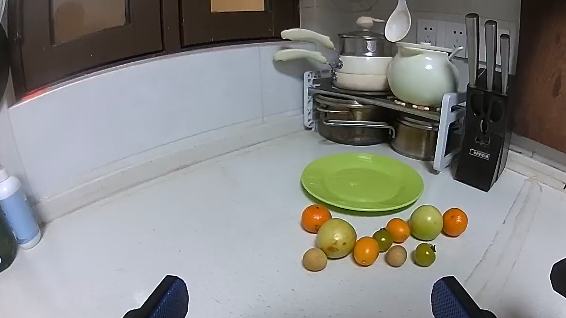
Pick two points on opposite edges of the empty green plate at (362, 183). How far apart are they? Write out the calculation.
Real size: about 22.2 cm
Edges: (300, 180), (423, 185)
Size in the image = sqrt((423 - 300)^2 + (185 - 180)^2) = 123 px
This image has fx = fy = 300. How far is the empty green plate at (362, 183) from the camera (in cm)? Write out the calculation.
Depth = focal length * real size / size in the image = 300 * 22.2 / 123 = 54.1 cm
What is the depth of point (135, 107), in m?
0.510
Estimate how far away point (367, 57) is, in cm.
63.5
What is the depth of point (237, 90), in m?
0.660
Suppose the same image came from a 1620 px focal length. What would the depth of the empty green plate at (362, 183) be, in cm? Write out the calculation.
Depth = focal length * real size / size in the image = 1620 * 22.2 / 123 = 292.4 cm
